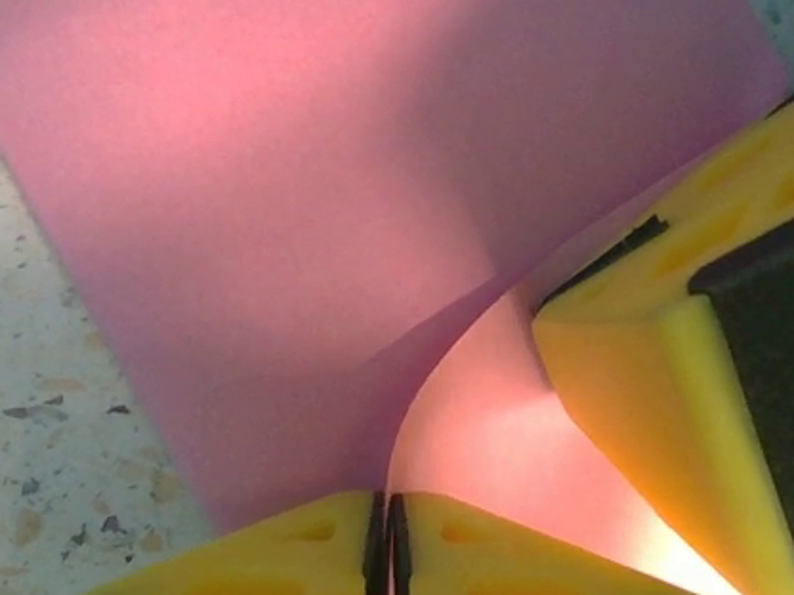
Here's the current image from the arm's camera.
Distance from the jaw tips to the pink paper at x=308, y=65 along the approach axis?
2.4 cm.
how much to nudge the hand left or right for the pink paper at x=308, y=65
1.0 cm to the left.
